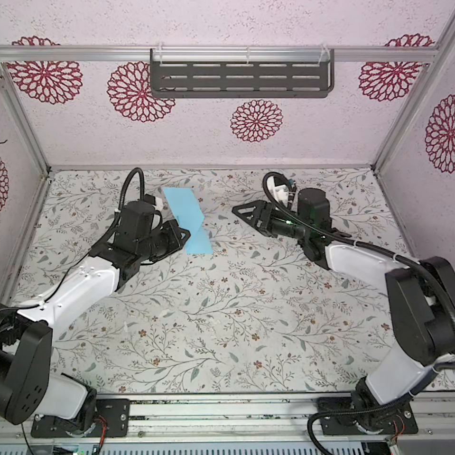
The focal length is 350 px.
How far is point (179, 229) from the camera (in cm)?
83.8
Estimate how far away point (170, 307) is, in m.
0.917
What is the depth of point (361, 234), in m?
1.069
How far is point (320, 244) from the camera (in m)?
0.698
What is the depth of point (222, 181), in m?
1.206
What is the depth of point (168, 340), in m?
0.864
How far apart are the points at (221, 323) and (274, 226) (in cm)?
29.0
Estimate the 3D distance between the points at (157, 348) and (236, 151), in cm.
70.8
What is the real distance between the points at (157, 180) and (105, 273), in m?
0.655
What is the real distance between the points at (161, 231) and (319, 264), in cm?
34.1
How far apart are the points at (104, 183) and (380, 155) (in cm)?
96.1
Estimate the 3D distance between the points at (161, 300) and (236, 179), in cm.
49.4
